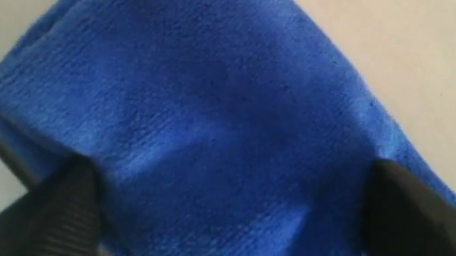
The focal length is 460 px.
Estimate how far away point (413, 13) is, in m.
0.151
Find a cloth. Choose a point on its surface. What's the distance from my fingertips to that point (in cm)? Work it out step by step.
Where the fingertips would meet: at (234, 191), depth ~ 12.0 cm
Cloth: at (219, 98), depth ~ 10.7 cm
Ahead = object depth - fingertip depth = 10.7 - 12.0 = -1.3 cm
Right of the fingertips ~ -0.3 cm
Down from the fingertips ~ -2.5 cm
Total distance = sqrt(ahead**2 + right**2 + down**2) = sqrt((-1.3)**2 + (-0.3)**2 + (-2.5)**2) = 2.8 cm
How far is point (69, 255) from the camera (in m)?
0.098
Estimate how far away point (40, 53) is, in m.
0.099
